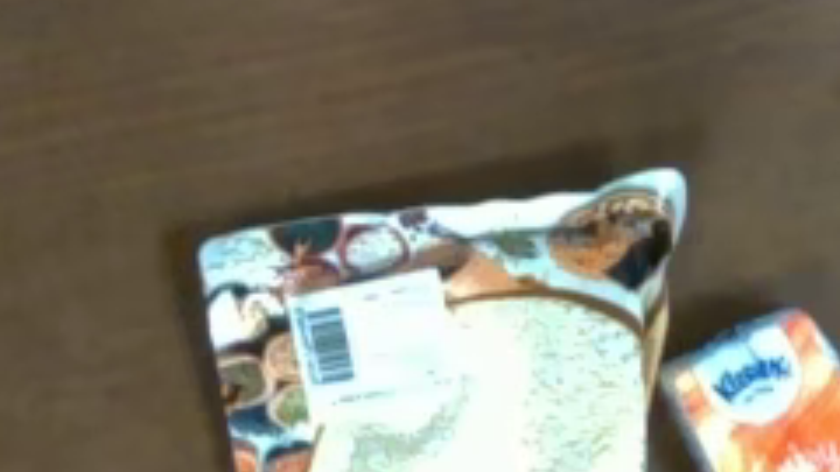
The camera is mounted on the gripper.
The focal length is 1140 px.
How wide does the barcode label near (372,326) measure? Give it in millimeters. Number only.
49
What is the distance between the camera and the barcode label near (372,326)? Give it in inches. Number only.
14.1
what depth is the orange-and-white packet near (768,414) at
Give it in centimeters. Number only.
34.9
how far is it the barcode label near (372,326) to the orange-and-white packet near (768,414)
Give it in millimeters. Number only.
125
